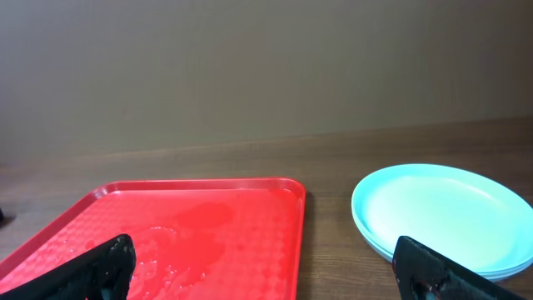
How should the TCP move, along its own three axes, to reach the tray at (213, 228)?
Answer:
7.3 centimeters left, 19.2 centimeters down, 23.1 centimeters forward.
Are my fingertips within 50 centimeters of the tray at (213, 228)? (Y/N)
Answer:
Y.
